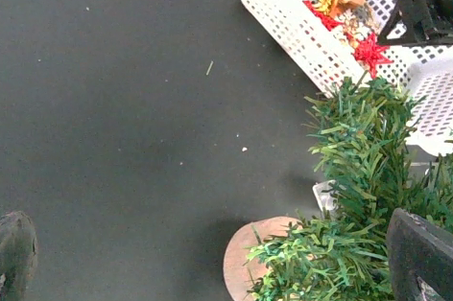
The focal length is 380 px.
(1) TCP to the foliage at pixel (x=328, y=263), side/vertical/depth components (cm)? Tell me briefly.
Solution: It needs 6.0 cm to the right, 8.9 cm down and 6.9 cm forward.
